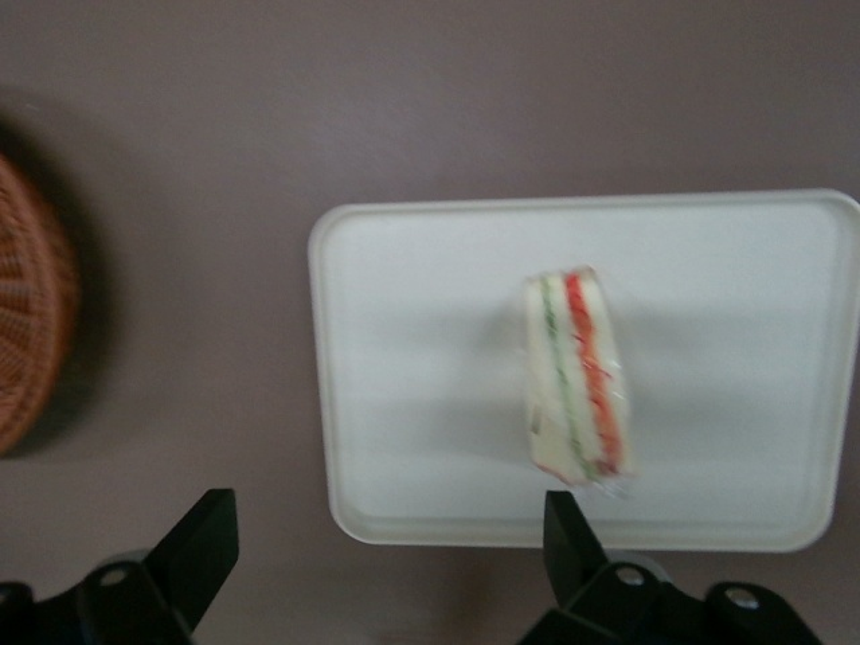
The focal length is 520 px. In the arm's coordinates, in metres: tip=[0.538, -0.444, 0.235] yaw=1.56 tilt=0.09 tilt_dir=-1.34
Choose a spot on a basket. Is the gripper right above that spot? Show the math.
Basket: pixel (40, 289)
Spot straight below the gripper: (443, 342)
Offset right in the picture ~ -0.265 m
Offset up in the picture ~ 0.045 m
Picture right, in the arm's axes = (cos(yaw), sin(yaw)) = (cos(1.56), sin(1.56)) = (0.011, 1.000)
Picture up, in the arm's axes = (-sin(yaw), cos(yaw)) = (-1.000, 0.011)
Move = offset right * picture right + offset up * picture up = -0.265 * (0.011, 1.000) + 0.045 * (-1.000, 0.011) = (-0.048, -0.265) m
Target = tip + move = (0.538, -0.444) + (-0.048, -0.265) = (0.490, -0.709) m
Length of the move = sqrt((-0.048)**2 + (-0.265)**2) = 0.269 m
Lined up (within 0.02 m)? 0.269 >= 0.02, so no
